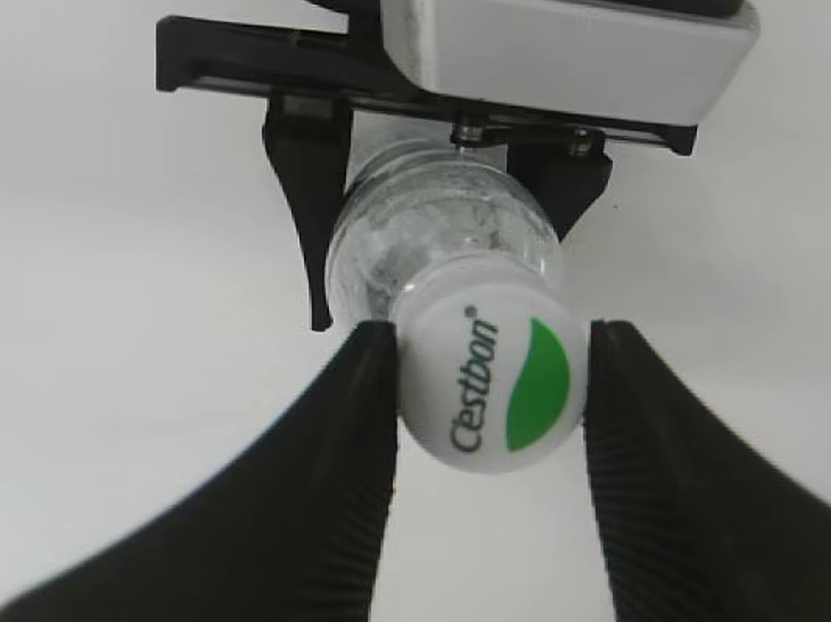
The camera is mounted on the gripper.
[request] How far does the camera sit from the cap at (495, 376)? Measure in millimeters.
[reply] 104
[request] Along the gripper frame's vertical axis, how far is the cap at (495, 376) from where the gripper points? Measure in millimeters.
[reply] up 11
